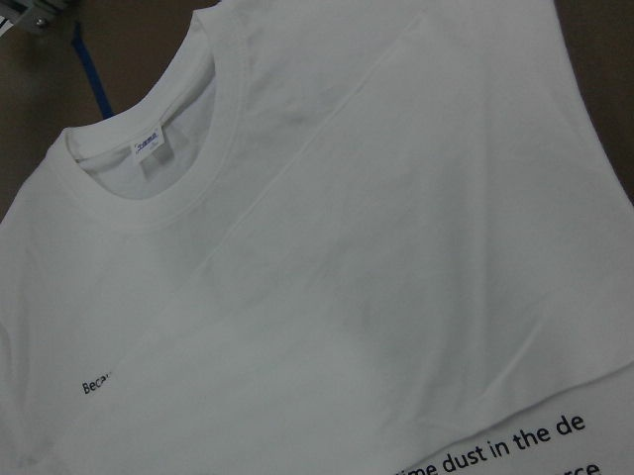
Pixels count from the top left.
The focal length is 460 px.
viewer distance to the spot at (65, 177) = 37.7 cm
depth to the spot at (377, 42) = 28.5 cm
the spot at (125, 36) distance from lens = 36.3 cm
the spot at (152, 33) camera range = 35.3 cm
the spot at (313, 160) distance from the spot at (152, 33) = 17.5 cm
